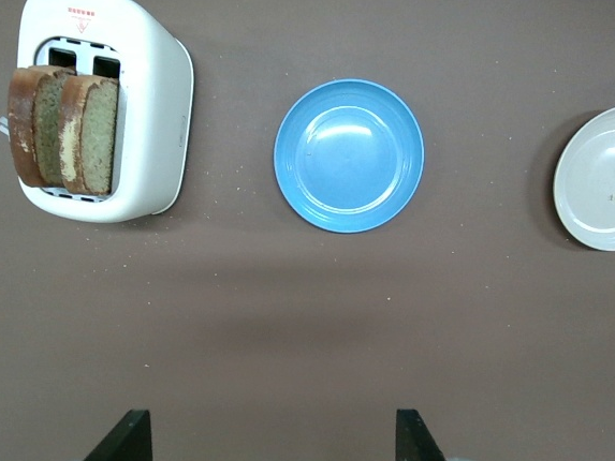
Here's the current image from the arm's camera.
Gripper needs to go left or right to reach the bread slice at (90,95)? Left
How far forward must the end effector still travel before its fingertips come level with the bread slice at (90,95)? 19.7 cm
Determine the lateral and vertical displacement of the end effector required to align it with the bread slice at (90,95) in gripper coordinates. 16.6 cm left, 18.4 cm up
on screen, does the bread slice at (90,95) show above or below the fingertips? Above
